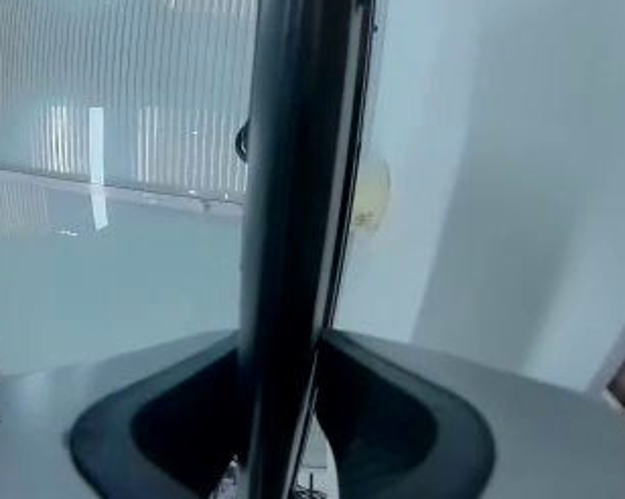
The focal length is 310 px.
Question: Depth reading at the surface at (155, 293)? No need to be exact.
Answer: 809 mm

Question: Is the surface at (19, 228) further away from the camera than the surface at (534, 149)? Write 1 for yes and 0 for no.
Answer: 1

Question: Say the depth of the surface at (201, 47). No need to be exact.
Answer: 539 mm

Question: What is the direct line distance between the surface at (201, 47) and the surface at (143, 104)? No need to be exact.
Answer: 194 mm

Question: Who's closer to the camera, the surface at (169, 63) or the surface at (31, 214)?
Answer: the surface at (169, 63)

